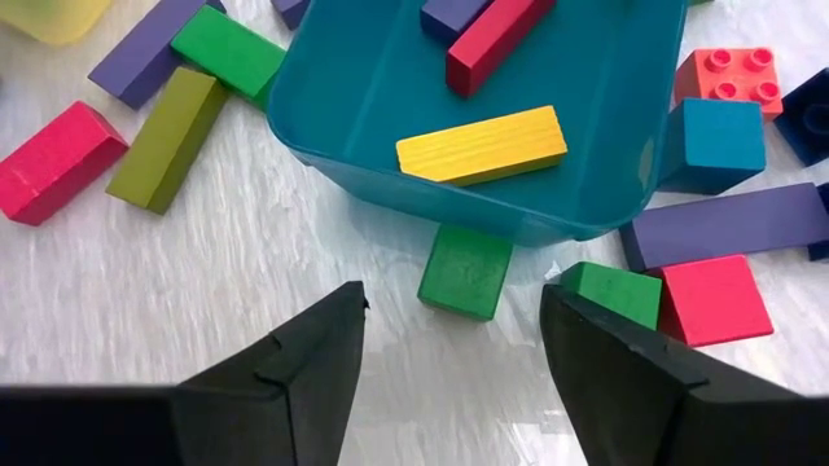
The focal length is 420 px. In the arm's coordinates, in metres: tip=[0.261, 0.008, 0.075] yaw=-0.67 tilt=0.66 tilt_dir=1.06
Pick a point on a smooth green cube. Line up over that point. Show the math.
Smooth green cube: pixel (468, 269)
Where the gripper would land: (463, 327)
Gap right in the image ≈ 0.003 m
Gap up in the image ≈ 0.020 m
Image right, in the arm's axes = (cos(yaw), sin(yaw)) = (cos(-0.67), sin(-0.67)) = (0.784, -0.621)
Image up, in the arm's axes = (-sin(yaw), cos(yaw)) = (0.621, 0.784)
Move = gap right × image right + gap up × image up = 0.003 × (0.784, -0.621) + 0.020 × (0.621, 0.784) = (0.015, 0.014) m
New position = tip + move = (0.261, 0.008) + (0.015, 0.014) = (0.276, 0.022) m
Distance to move = √(0.015² + 0.014²) = 0.021 m
Lined up before moving (within 0.02 m)? 0.021 ≥ 0.02, so no
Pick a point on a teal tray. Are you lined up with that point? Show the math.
Teal tray: pixel (376, 105)
Where the gripper would land: (463, 327)
Gap right in the image ≈ -0.039 m
Gap up in the image ≈ 0.109 m
Image right, in the arm's axes = (cos(yaw), sin(yaw)) = (cos(-0.67), sin(-0.67)) = (0.784, -0.621)
Image up, in the arm's axes = (-sin(yaw), cos(yaw)) = (0.621, 0.784)
Move = gap right × image right + gap up × image up = -0.039 × (0.784, -0.621) + 0.109 × (0.621, 0.784) = (0.037, 0.110) m
New position = tip + move = (0.261, 0.008) + (0.037, 0.110) = (0.298, 0.118) m
Distance to move = √(0.037² + 0.110²) = 0.116 m
Lined up (within 0.02 m)? 0.116 ≥ 0.02, so no
